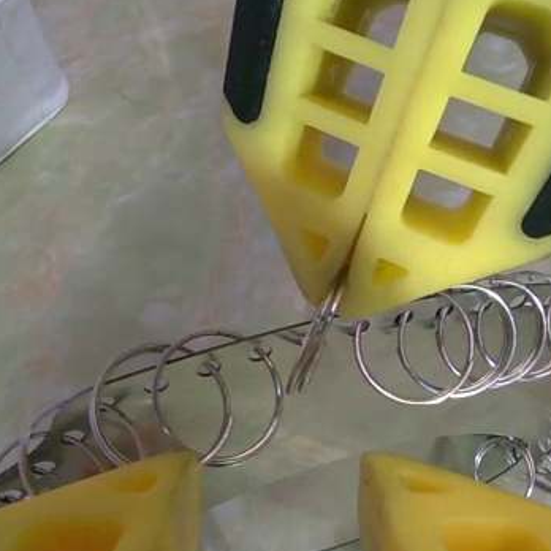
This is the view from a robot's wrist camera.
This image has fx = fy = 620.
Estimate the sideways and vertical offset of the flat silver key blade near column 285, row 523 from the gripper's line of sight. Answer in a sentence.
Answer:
The sideways and vertical offset from the gripper's axis to the flat silver key blade near column 285, row 523 is 0.003 m to the right and 0.115 m down.
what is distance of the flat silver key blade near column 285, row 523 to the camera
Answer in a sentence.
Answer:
The flat silver key blade near column 285, row 523 lies at roughly 0.213 m from the camera.
